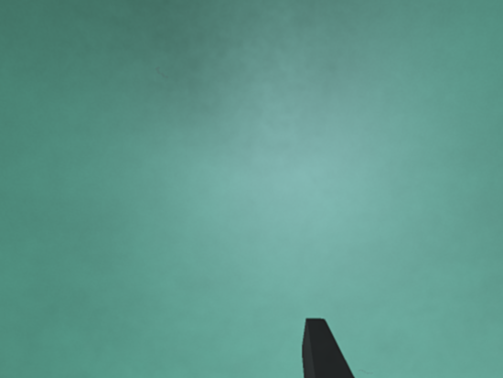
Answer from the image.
- Looking down from my wrist, is pixel (430, 331) off to my left? Return a boolean.
- False
- With a tolerance of 0.03 metres, is the gripper pointed at pixel (319, 222)? Return a boolean.
- False
- How far would the fingers have to move in a straight line to touch pixel (70, 158) in metres?
- 0.071 metres
